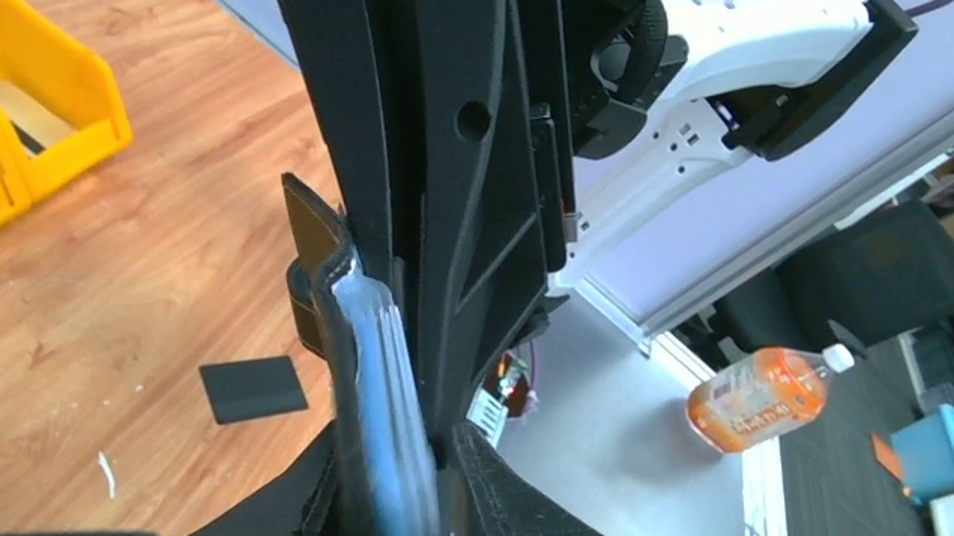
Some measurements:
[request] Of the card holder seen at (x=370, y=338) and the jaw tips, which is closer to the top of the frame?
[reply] the card holder seen at (x=370, y=338)
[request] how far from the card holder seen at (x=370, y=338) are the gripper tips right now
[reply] approx. 4.5 cm
